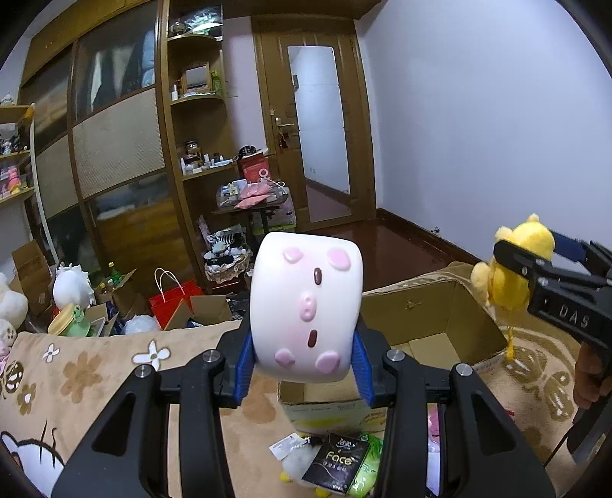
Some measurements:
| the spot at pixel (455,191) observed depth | 121 centimetres |
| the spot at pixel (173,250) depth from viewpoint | 129 centimetres |
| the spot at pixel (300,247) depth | 11 centimetres |
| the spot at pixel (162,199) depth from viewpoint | 119 centimetres |
